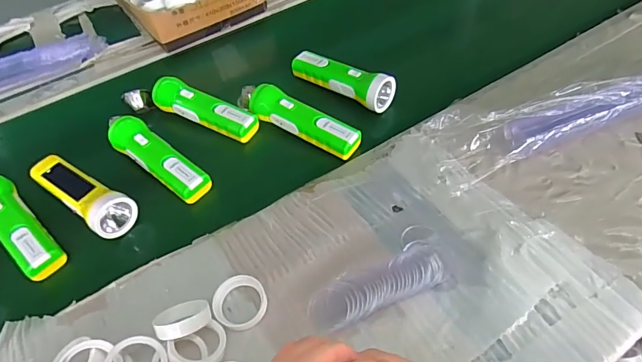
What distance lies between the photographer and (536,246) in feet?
1.49

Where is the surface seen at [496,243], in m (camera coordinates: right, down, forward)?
(0.192, 0.068, 0.461)

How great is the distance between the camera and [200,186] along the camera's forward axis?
0.52 metres

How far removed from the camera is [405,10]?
93.7 cm

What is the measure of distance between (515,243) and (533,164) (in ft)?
0.37

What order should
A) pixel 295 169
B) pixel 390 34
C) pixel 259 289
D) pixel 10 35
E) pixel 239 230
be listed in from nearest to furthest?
pixel 259 289, pixel 239 230, pixel 295 169, pixel 10 35, pixel 390 34

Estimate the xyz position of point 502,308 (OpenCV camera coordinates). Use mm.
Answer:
(179, 126, 417)

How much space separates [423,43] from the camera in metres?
0.97

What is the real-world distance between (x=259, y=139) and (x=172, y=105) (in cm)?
12.8

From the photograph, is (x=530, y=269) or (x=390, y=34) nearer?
(x=530, y=269)

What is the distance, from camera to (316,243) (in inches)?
18.59

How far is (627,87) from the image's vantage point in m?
0.50

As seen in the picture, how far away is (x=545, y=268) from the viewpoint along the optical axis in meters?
0.44

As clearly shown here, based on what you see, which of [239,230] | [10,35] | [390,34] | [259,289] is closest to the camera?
[259,289]

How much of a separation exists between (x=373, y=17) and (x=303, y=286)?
0.71 m

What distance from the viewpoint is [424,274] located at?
43.2 centimetres

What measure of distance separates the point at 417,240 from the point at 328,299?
0.391 ft

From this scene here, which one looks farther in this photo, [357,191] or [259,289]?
[357,191]

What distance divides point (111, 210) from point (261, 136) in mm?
215

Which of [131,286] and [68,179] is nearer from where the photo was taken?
[131,286]

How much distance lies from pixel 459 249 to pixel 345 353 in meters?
0.24

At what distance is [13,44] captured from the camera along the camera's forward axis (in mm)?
716

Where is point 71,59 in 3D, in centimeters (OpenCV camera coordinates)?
(-38.6, -18.8, 65.7)
